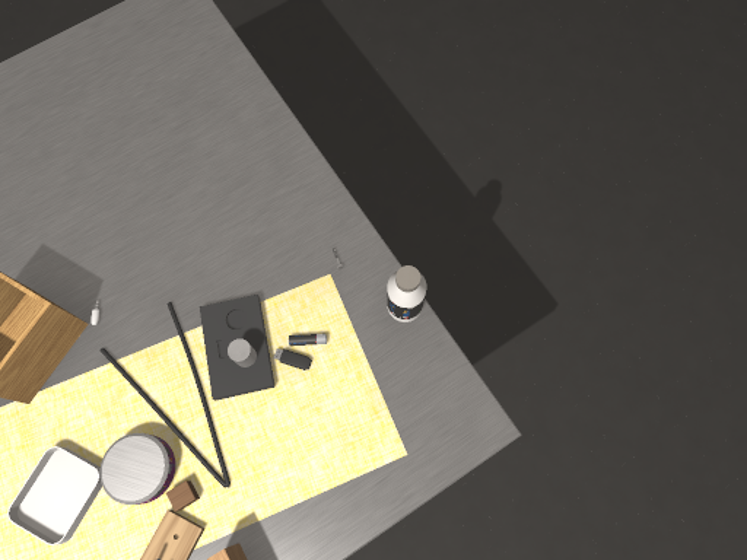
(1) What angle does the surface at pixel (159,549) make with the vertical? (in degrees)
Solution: 90
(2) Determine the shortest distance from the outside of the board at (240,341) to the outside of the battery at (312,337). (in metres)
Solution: 0.03
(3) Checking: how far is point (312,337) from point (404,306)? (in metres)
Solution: 0.14
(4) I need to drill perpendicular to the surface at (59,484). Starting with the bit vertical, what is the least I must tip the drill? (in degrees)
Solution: 0
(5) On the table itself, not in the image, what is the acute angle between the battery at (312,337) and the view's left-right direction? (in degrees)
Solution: 3
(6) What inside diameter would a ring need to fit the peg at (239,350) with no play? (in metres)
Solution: 0.03
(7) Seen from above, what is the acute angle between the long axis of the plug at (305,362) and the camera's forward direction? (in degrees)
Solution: 69
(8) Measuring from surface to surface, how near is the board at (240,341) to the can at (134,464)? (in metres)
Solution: 0.08
